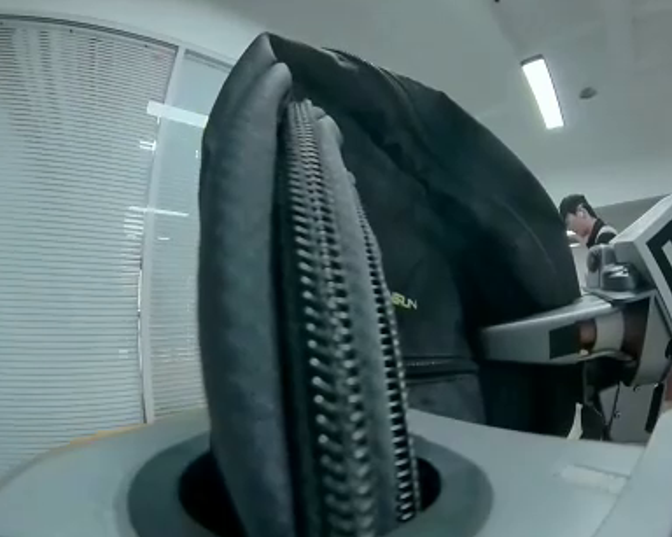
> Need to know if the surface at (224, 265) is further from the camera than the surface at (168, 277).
No.
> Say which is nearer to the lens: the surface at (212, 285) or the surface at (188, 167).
The surface at (212, 285).
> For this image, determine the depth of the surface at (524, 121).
Approximately 81.2 inches.
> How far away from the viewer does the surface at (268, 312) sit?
Approximately 2.5 inches.
